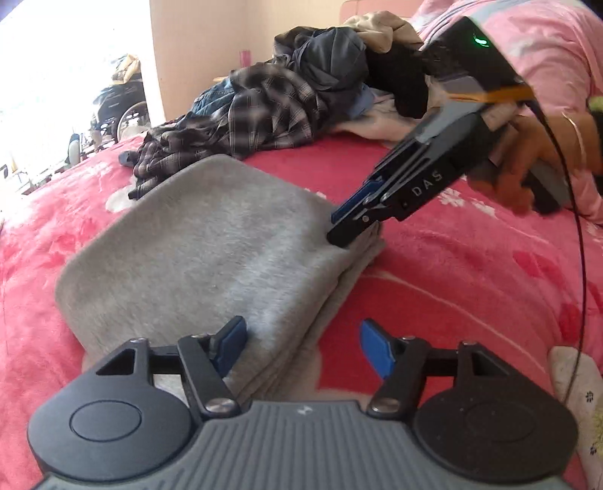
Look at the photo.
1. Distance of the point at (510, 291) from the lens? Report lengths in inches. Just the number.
8.8
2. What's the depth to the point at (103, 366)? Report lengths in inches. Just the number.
2.8
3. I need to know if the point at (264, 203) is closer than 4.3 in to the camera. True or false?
false
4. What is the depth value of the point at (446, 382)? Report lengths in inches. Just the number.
6.3
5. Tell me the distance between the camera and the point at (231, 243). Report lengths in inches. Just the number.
8.5
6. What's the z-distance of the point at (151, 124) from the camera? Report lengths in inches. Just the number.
65.2
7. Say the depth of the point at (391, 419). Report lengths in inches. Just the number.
2.2
